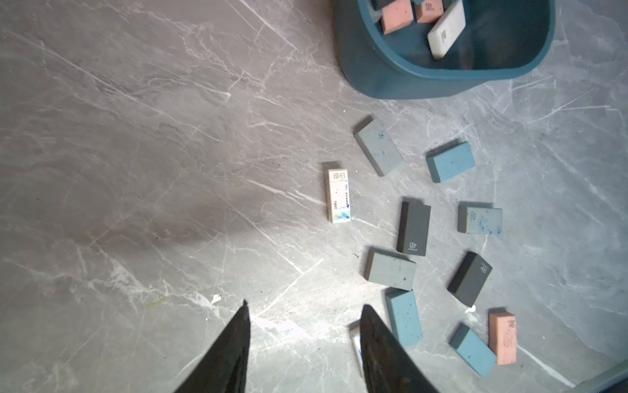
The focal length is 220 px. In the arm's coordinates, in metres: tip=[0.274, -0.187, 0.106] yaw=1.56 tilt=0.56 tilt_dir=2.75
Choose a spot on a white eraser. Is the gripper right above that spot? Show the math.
White eraser: at (443, 34)
Spot straight below the gripper: (282, 263)
Error right in the picture ≈ 0.146 m
Error up in the picture ≈ 0.190 m
Picture right, in the arm's axes = (cos(yaw), sin(yaw)) = (cos(1.56), sin(1.56)) = (0.011, 1.000)
Picture up, in the arm's axes = (-sin(yaw), cos(yaw)) = (-1.000, 0.011)
Move = error right · picture right + error up · picture up = 0.146 · (0.011, 1.000) + 0.190 · (-1.000, 0.011) = (-0.188, 0.148) m
Target = tip + move = (0.274, -0.187) + (-0.188, 0.148) = (0.086, -0.039) m
Distance to move = √((-0.188)² + 0.148²) = 0.239 m
Lined up (within 0.02 m)? 0.239 ≥ 0.02, so no
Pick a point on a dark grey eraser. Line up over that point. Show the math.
Dark grey eraser: at (415, 212)
Spot straight below the gripper: (282, 263)
Error right in the picture ≈ 0.122 m
Error up in the picture ≈ 0.038 m
Picture right, in the arm's axes = (cos(yaw), sin(yaw)) = (cos(1.56), sin(1.56)) = (0.011, 1.000)
Picture up, in the arm's axes = (-sin(yaw), cos(yaw)) = (-1.000, 0.011)
Move = error right · picture right + error up · picture up = 0.122 · (0.011, 1.000) + 0.038 · (-1.000, 0.011) = (-0.037, 0.122) m
Target = tip + move = (0.274, -0.187) + (-0.037, 0.122) = (0.237, -0.065) m
Distance to move = √((-0.037)² + 0.122²) = 0.127 m
Lined up to begin with (within 0.02 m)? 0.127 ≥ 0.02, so no
